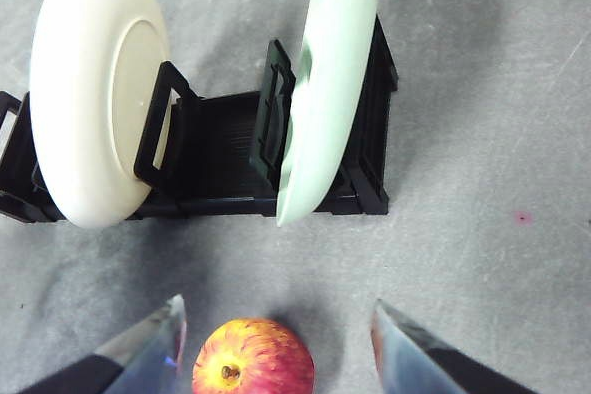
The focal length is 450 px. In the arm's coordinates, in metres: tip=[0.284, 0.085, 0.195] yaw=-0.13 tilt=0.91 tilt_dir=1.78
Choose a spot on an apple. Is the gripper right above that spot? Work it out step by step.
Apple: pixel (254, 371)
Going straight down, the gripper lands at: (391, 389)
Offset right in the image ≈ -0.065 m
Offset up in the image ≈ 0.005 m
Image right, in the arm's axes = (cos(yaw), sin(yaw)) = (cos(-0.13), sin(-0.13)) = (0.992, -0.130)
Image up, in the arm's axes = (-sin(yaw), cos(yaw)) = (0.130, 0.992)
Move = offset right × image right + offset up × image up = -0.065 × (0.992, -0.130) + 0.005 × (0.130, 0.992) = (-0.064, 0.013) m
New position = tip + move = (0.284, 0.085) + (-0.064, 0.013) = (0.220, 0.098) m
Distance to move = √((-0.064)² + 0.013²) = 0.065 m
Lined up (within 0.02 m)? 0.065 ≥ 0.02, so no
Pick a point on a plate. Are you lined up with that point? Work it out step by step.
Plate: pixel (101, 44)
Going straight down, the gripper lands at: (391, 389)
Offset right in the image ≈ -0.122 m
Offset up in the image ≈ 0.181 m
Image right, in the arm's axes = (cos(yaw), sin(yaw)) = (cos(-0.13), sin(-0.13)) = (0.992, -0.130)
Image up, in the arm's axes = (-sin(yaw), cos(yaw)) = (0.130, 0.992)
Move = offset right × image right + offset up × image up = -0.122 × (0.992, -0.130) + 0.181 × (0.130, 0.992) = (-0.097, 0.195) m
New position = tip + move = (0.284, 0.085) + (-0.097, 0.195) = (0.187, 0.280) m
Distance to move = √((-0.097)² + 0.195²) = 0.218 m
Lined up (within 0.02 m)? 0.218 ≥ 0.02, so no
